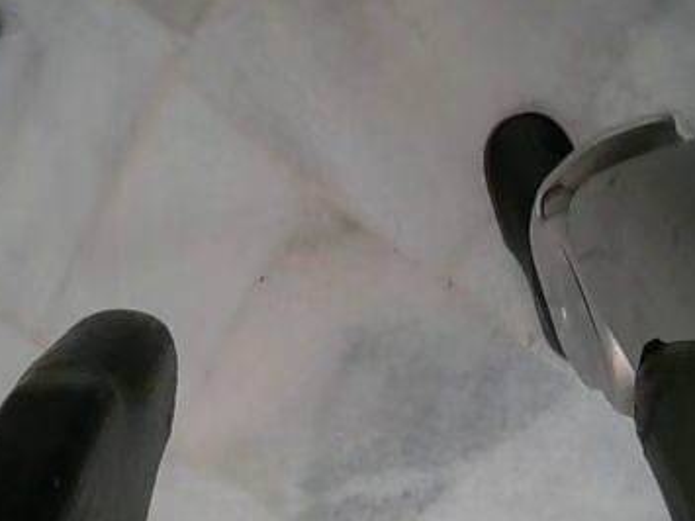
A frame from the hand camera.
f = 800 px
- the marble floor near <290, 196> camera range: 64 centimetres.
- point <472, 361> camera range: 64 centimetres.
- point <576, 422> camera range: 63 centimetres.
